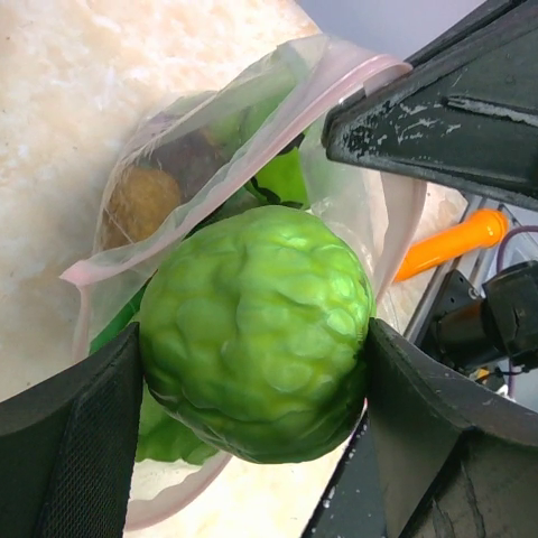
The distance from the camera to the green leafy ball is 11.3 centimeters.
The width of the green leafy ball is 6.1 centimeters.
